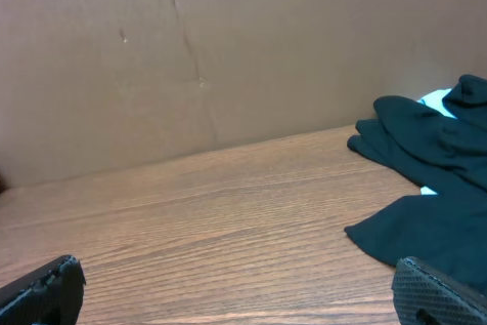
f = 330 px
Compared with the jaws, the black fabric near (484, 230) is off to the right.
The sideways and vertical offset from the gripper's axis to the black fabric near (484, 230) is 0.229 meters right and 0.122 meters down.
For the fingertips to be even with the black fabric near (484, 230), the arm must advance 0.178 meters.
